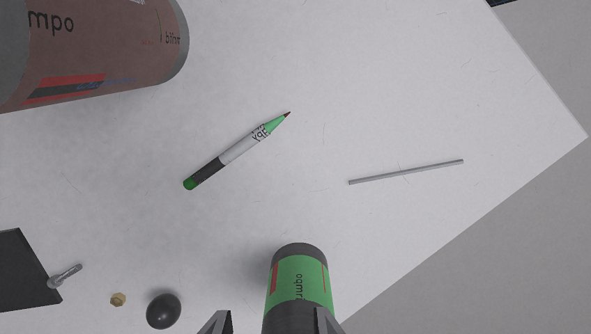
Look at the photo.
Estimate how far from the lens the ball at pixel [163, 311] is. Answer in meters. I'd say 0.216 m.
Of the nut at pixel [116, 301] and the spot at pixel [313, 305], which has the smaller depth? The spot at pixel [313, 305], by the look of it.
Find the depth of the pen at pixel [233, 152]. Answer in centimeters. Around 18.6 cm.
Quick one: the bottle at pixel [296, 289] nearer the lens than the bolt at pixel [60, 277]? Yes
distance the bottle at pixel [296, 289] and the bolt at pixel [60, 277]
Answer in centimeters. It comes to 18.8 cm.
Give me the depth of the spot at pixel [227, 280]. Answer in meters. Around 0.231 m.
